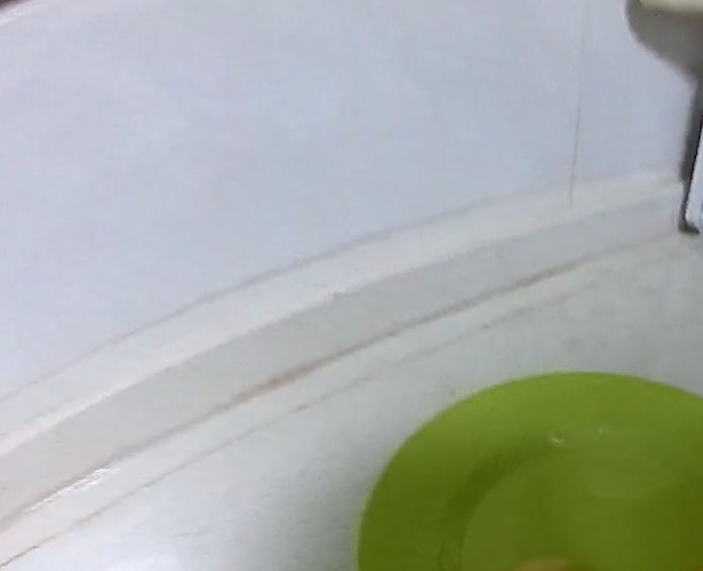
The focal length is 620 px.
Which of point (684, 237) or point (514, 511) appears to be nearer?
point (514, 511)

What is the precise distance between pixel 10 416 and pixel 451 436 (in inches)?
9.30

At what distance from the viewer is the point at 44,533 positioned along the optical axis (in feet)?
0.96

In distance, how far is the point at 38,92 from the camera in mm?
250

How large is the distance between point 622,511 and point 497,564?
66mm

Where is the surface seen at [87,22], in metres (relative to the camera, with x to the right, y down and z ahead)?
(-0.124, -0.125, 0.248)

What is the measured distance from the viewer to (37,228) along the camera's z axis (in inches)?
10.84

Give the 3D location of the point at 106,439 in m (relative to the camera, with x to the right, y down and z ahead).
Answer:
(-0.138, 0.074, 0.319)

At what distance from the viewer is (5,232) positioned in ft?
0.88

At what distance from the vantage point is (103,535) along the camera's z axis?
28.7 centimetres

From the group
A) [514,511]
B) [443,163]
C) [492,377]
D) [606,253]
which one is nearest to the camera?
[514,511]

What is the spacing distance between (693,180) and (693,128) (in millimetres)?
53

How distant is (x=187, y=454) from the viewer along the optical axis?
328 millimetres

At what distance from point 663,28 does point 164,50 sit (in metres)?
0.35

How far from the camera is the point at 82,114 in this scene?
26.5cm

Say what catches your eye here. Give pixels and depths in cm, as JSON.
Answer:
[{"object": "round green plastic plate", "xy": [598, 420], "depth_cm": 29.1}]

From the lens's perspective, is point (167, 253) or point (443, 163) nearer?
point (167, 253)

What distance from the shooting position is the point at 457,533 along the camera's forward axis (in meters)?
0.25
